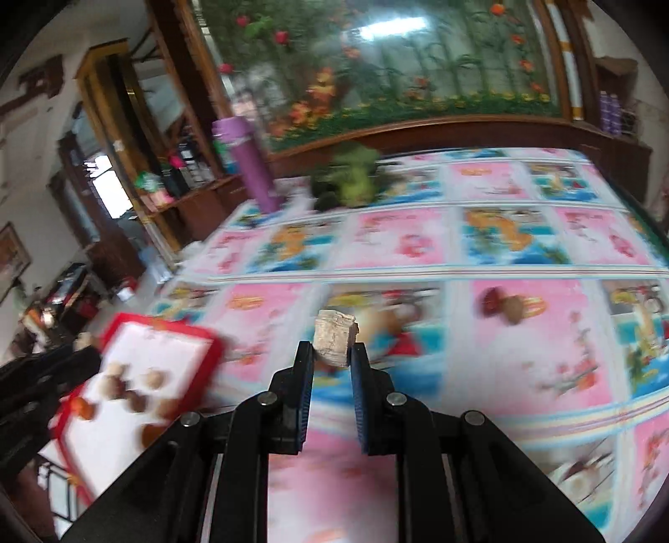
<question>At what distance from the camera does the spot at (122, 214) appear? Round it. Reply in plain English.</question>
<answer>About 3.5 meters from the camera.</answer>
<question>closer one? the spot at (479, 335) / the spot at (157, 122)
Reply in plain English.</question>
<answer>The spot at (479, 335), it seems.</answer>
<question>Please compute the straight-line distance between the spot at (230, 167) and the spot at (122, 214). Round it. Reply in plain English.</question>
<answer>4.0 meters or so.</answer>
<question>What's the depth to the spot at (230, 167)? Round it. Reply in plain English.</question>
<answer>It's 1.3 meters away.</answer>
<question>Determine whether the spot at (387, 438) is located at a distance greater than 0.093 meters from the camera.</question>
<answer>no</answer>
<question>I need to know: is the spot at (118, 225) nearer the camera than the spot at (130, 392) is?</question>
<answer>no</answer>
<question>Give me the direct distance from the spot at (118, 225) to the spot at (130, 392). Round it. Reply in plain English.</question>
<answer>approx 3.7 meters</answer>
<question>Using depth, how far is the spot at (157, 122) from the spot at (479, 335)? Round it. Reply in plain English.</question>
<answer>Around 2.5 meters.</answer>
